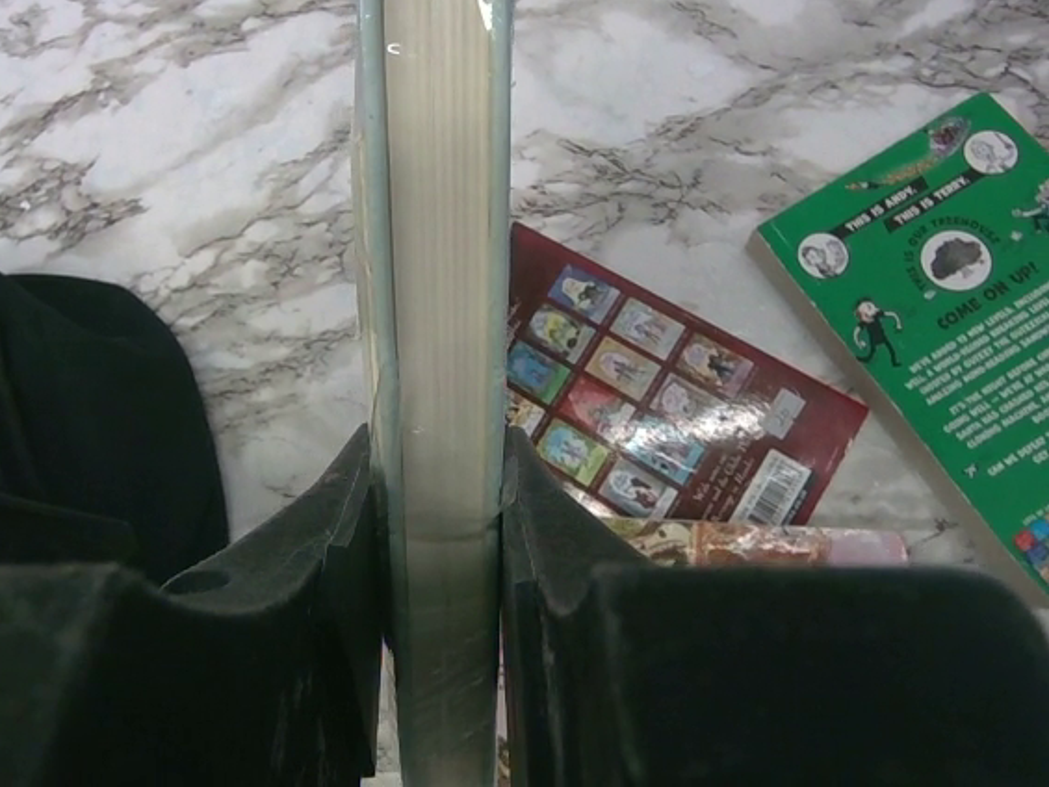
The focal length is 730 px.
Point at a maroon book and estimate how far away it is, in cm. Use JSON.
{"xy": [661, 416], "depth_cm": 34.8}
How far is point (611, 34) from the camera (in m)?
0.410
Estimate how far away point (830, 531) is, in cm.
30.7
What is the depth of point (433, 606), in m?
0.110
